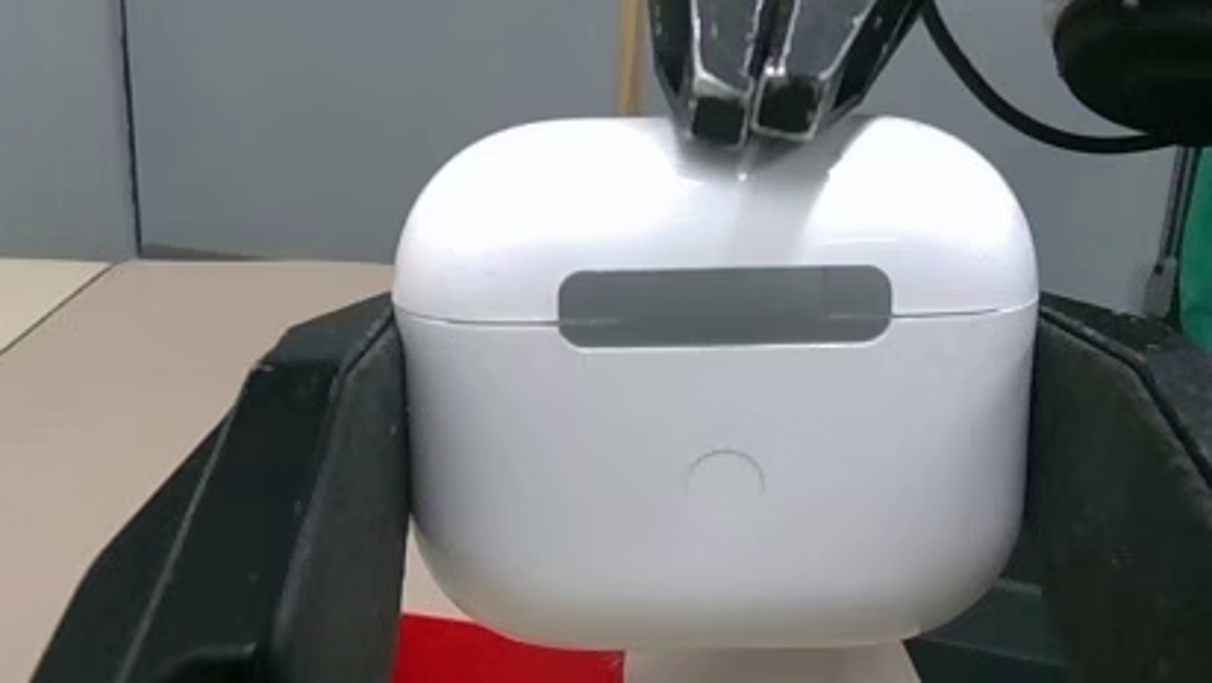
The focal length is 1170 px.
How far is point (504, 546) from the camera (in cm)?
9.2
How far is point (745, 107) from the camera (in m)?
0.089
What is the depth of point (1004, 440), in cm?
8.9
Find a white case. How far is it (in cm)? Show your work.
Location: (722, 390)
Edge pixels: (410, 382), (1028, 382)
Span in pixels = 1028 - 410 = 618 px
Actual span: about 4.8 cm
Distance = focal length * actual span / span in pixels = 1170 * 4.8 / 618 = 9.1 cm
